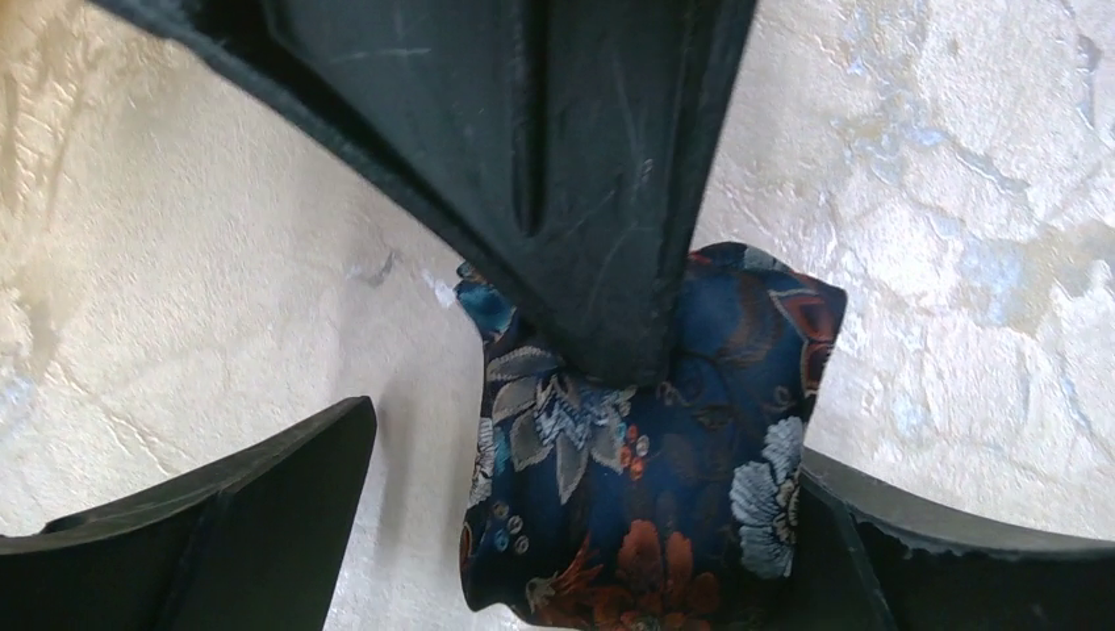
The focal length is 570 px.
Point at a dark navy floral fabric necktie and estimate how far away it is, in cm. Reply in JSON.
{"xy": [633, 513], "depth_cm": 9.5}
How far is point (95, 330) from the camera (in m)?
0.164
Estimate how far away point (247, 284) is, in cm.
16.3
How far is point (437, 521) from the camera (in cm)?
15.7
